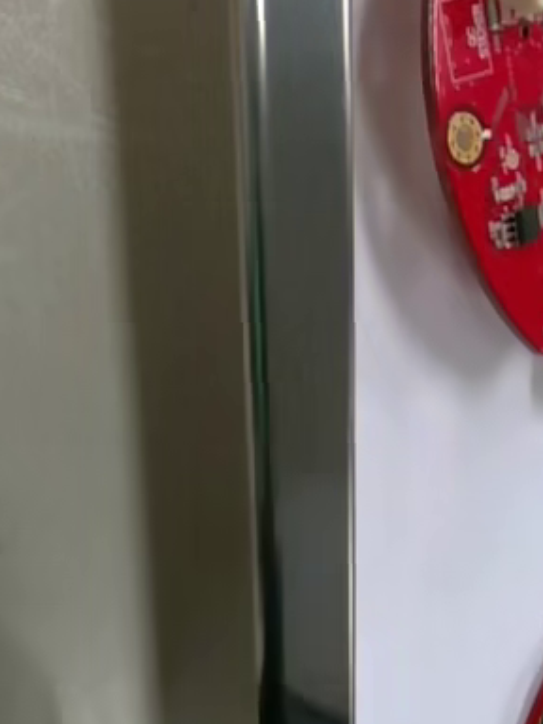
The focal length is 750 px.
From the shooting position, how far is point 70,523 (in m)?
0.099

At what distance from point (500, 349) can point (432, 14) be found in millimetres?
52

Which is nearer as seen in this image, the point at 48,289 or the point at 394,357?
the point at 48,289

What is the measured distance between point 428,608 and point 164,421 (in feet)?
0.199

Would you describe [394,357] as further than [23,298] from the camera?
Yes

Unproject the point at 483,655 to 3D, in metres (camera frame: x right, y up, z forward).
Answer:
(0.040, -0.055, 0.136)

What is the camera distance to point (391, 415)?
0.390ft

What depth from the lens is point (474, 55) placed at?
10.8 centimetres

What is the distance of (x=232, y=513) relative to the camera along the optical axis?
10.9 cm

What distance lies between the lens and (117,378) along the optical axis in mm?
99

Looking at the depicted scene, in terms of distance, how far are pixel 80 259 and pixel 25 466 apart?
28mm

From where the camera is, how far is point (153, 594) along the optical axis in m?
0.105

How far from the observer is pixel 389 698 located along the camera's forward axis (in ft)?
0.417

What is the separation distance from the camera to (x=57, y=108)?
9.2 cm

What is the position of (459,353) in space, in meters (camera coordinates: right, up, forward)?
(0.031, 0.001, 0.123)

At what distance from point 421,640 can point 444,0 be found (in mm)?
100

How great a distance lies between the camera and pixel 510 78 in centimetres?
11.2

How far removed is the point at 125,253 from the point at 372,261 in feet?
0.122

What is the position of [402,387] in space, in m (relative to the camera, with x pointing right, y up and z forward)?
(0.021, -0.004, 0.119)

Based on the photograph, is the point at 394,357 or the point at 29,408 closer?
the point at 29,408
